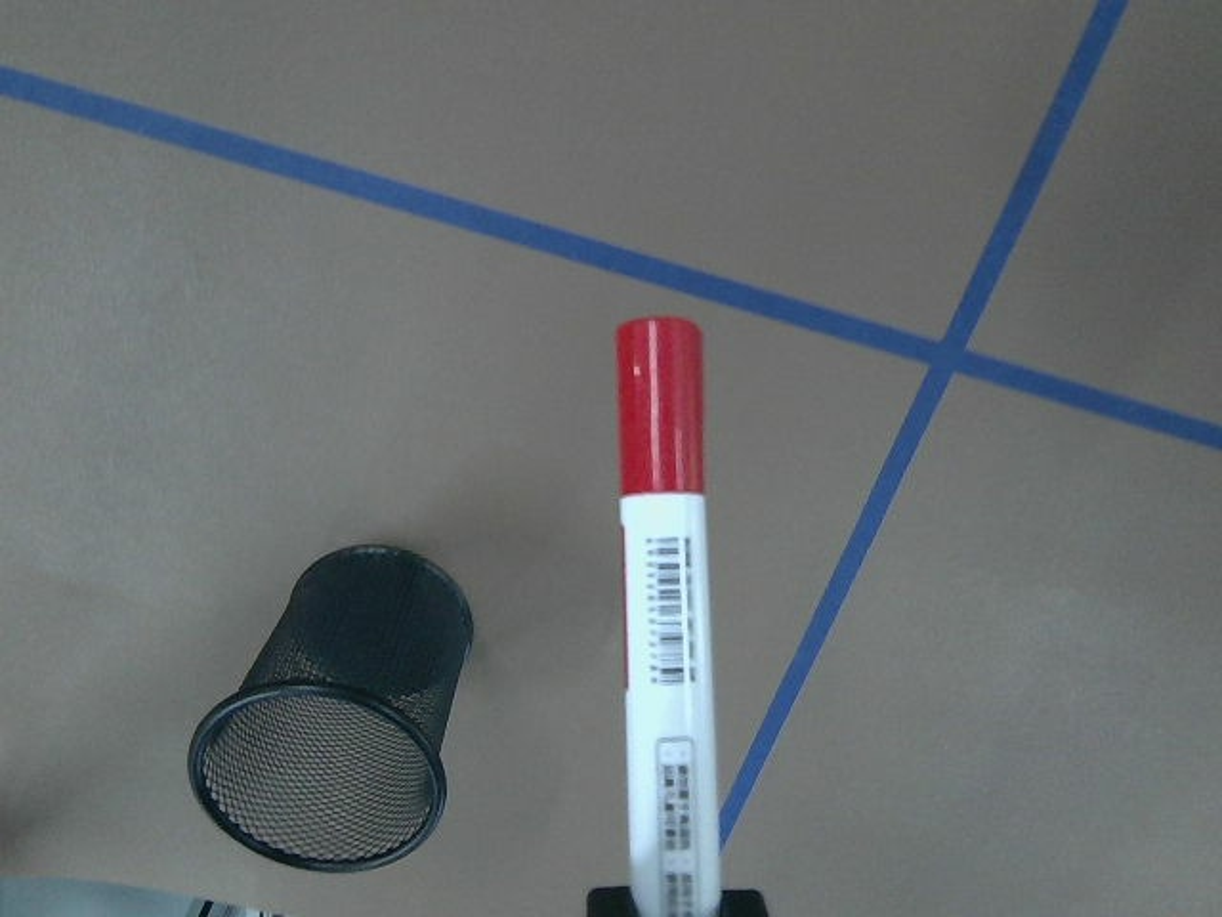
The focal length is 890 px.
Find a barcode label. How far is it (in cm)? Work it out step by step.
Location: (669, 574)
Endpoints: (668, 537), (672, 684)
Size in the image = √((672 - 668)² + (684 - 537)²) = 147 px
True size ≈ 2.3 cm
Distance from the camera = focal length · true size / size in the image = 890 · 2.3 / 147 = 13.9 cm
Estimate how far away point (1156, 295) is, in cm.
33.7
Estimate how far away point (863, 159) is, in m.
0.31
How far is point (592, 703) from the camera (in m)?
0.43
